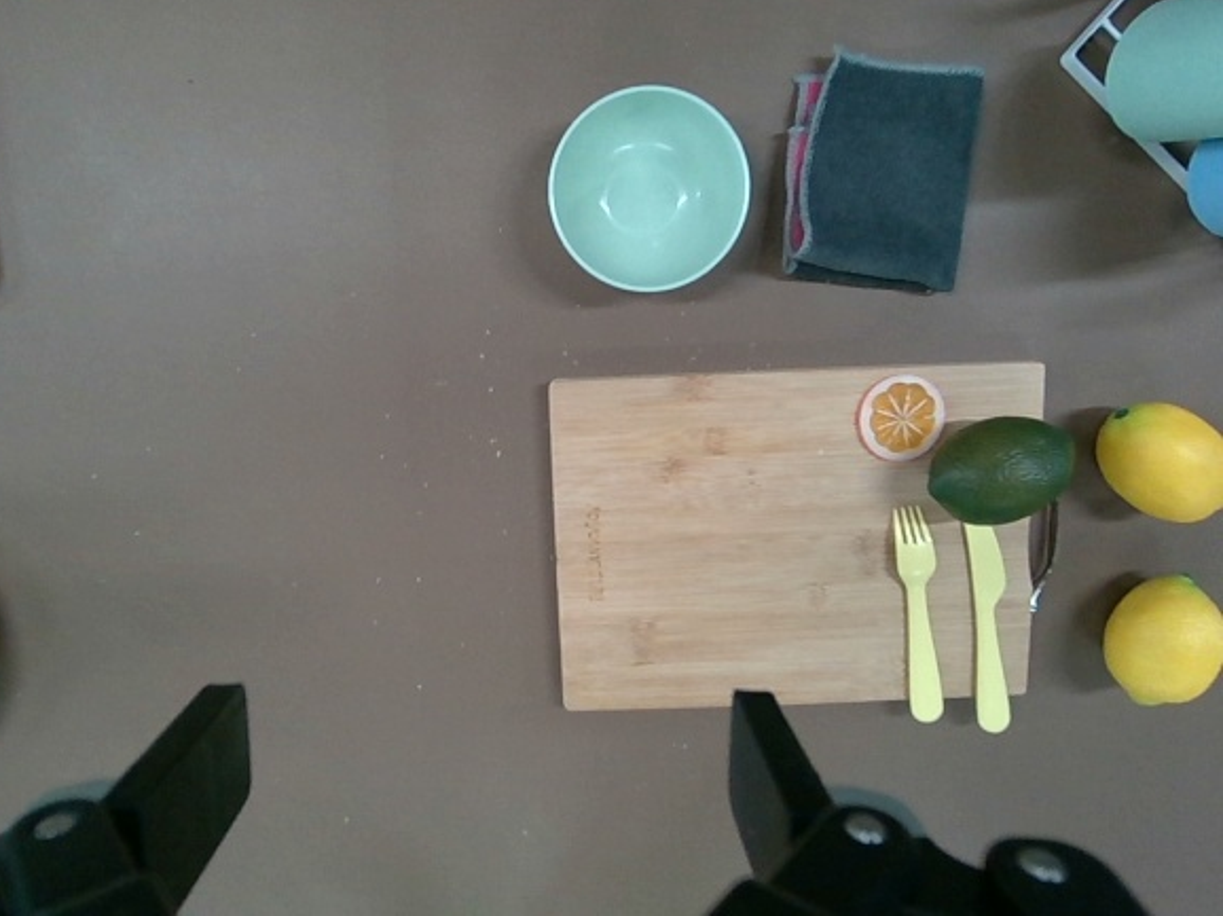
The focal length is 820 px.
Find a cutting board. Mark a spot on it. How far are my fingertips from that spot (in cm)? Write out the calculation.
Where the fingertips would meet: pixel (497, 709), depth ≈ 16.4 cm
Cutting board: pixel (716, 538), depth ≈ 56.1 cm
Ahead = object depth - fingertip depth = 56.1 - 16.4 = 39.7 cm
Right of the fingertips ≈ 12.4 cm
Down from the fingertips ≈ 2.7 cm
Distance = √(ahead² + right² + down²) = √(39.7² + 12.4² + 2.7²) = 41.7 cm
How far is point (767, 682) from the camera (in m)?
0.579
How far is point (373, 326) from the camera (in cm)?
56.0
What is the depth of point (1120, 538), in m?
0.568
